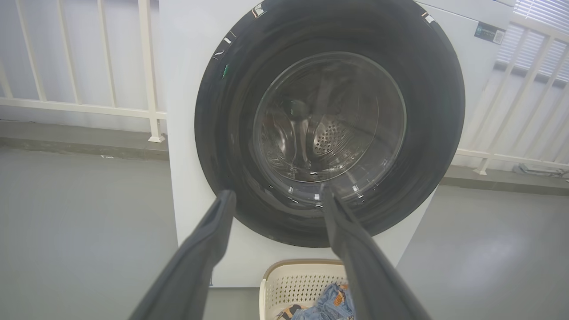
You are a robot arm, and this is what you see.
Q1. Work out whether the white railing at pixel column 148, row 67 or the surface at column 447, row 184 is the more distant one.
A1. surface at column 447, row 184

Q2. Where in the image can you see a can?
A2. Not in the image

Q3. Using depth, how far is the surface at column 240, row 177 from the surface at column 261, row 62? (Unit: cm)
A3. 20.0

